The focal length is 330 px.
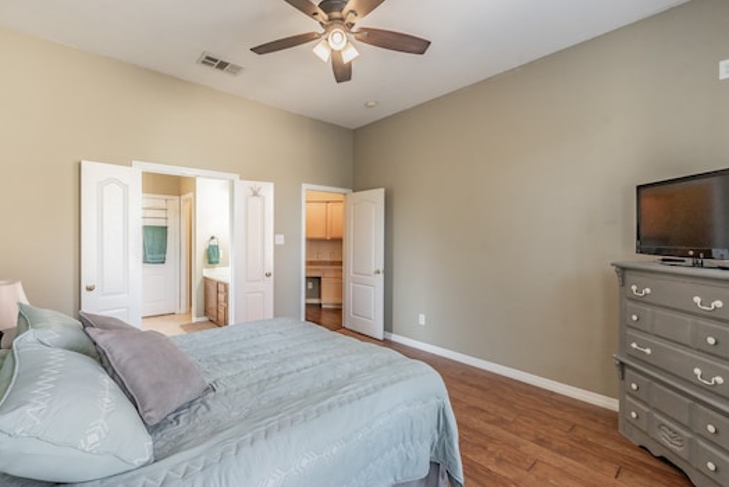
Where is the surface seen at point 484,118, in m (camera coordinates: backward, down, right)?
(-3.58, -1.29, 1.22)

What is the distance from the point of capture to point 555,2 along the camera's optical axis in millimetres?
2445

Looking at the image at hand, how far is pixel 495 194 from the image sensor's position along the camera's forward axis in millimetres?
3501

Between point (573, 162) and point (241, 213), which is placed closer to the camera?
point (573, 162)

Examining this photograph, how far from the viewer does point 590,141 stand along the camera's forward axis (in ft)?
9.53

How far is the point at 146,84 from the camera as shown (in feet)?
10.5

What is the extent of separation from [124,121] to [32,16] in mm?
896

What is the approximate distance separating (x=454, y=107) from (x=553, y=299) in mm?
2262

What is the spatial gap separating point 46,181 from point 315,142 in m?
2.89

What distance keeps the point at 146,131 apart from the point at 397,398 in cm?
341

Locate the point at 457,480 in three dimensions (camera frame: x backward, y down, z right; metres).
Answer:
(-1.59, 1.12, 0.43)

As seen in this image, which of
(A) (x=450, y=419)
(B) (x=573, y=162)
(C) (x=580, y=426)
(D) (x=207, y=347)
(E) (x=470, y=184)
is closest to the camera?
(A) (x=450, y=419)

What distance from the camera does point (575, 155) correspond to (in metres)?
2.99

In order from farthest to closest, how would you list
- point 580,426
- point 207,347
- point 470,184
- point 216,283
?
1. point 216,283
2. point 470,184
3. point 580,426
4. point 207,347

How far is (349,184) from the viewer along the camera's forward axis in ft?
16.5

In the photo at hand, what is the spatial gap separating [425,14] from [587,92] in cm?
152

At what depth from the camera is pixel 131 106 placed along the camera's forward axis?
3112mm

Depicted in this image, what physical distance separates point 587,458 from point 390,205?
3.21m

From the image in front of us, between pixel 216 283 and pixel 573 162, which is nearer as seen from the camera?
pixel 573 162

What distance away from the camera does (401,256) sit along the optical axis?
4407 mm

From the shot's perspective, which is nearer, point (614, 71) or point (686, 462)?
point (686, 462)

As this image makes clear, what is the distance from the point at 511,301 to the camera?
3.39 metres

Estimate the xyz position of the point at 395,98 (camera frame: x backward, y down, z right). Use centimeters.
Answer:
(-397, -169, 34)
